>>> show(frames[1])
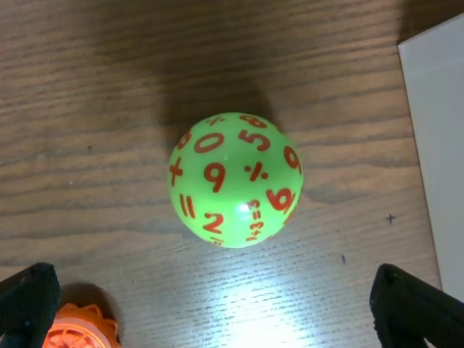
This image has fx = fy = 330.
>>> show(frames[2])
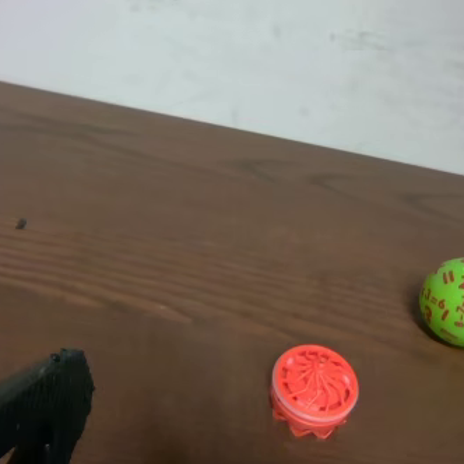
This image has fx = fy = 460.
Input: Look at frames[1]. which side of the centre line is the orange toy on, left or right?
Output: left
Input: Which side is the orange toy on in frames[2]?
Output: right
